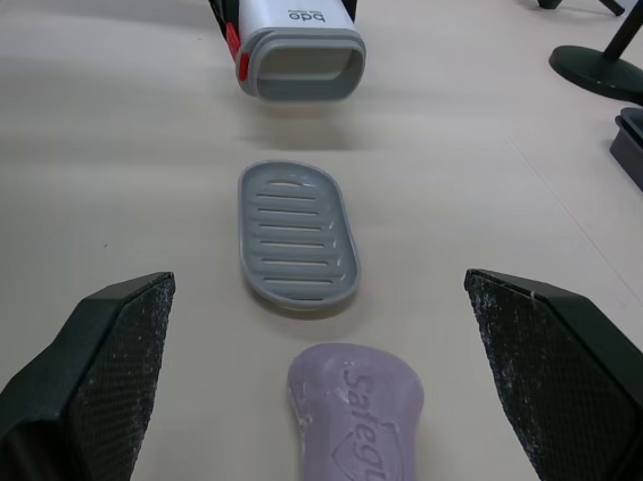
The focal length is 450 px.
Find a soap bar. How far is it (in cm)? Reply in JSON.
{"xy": [355, 433], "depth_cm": 14.6}
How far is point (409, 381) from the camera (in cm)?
16.5
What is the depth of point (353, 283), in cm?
21.6
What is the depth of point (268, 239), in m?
0.232
